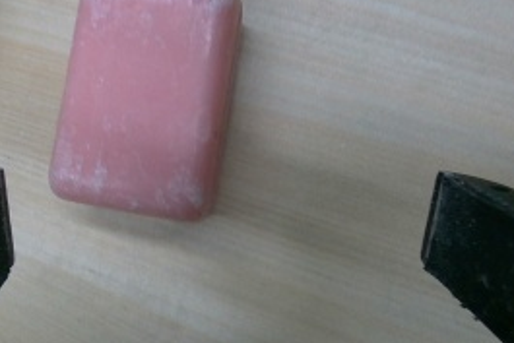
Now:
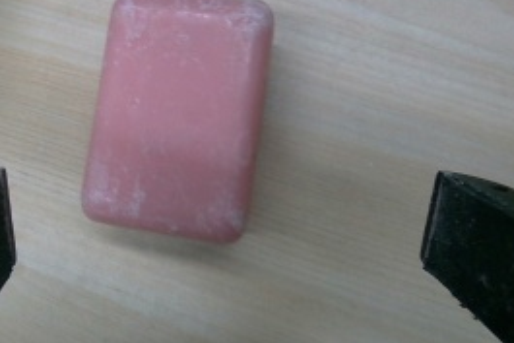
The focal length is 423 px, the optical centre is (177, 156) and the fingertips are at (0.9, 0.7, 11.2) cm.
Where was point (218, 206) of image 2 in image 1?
[176, 182]
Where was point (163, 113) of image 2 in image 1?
[125, 91]
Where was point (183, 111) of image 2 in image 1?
[144, 89]
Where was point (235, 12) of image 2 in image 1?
out of view
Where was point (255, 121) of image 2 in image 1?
[216, 98]
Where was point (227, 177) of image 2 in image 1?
[186, 153]
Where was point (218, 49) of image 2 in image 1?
[179, 28]
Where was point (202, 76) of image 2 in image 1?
[163, 55]
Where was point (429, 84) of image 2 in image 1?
[404, 63]
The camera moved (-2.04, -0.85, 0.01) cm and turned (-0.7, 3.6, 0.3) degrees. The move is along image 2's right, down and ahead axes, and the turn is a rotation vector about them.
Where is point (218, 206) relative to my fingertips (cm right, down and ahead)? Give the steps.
In image 1: (176, 182)
Lens distortion: small
With the camera's turn undone = (176, 182) rotated by (0.7, -3.6, -0.3) degrees = (150, 177)
Shift in x = 150 - 218 = -68 px
Pixels from centre = 150 - 177 = -27 px
Depth = (focal length × move right - pixels from centre × move ahead) / shift = (423 × (-2.04) - (-27) × 0.01) / (-68) = (-862.92 - (-0.27)) / (-68) = -862.65 / (-68) = 12.7 cm
Right of the camera = (x - centre x) × depth / focal length = (218 - 177) × 12.7 / 423 = 1.2 cm
Down from the camera = (y - centre y) × depth / focal length = (206 - 156) × 12.7 / 423 = 1.5 cm
Offset = (right, down, depth) - fingertips = (1.2, 1.5, 12.7) - (0.9, 0.7, 11.2) = (0.3, 0.8, 1.5) cm
If I closed now, would that point be between the fingertips? maybe
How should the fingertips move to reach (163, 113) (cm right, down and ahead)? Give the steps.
In image 1: (125, 91)
Lens distortion: small
With the camera's turn undone = (125, 91) rotated by (0.7, -3.6, -0.3) degrees = (97, 85)
Shift in x = 97 - 163 = -66 px
Pixels from centre = 97 - 177 = -80 px
Depth = (focal length × move right - pixels from centre × move ahead) / shift = (423 × (-2.04) - (-80) × 0.01) / (-66) = (-862.92 - (-0.8)) / (-66) = -862.12 / (-66) = 13.1 cm
Right of the camera = (x - centre x) × depth / focal length = (163 - 177) × 13.1 / 423 = -0.4 cm
Down from the camera = (y - centre y) × depth / focal length = (113 - 156) × 13.1 / 423 = -1.3 cm
Offset = (right, down, depth) - fingertips = (-0.4, -1.3, 13.1) - (0.9, 0.7, 11.2) = (-1.3, -2.0, 1.9) cm
If I closed now, would that point be between the fingertips? no
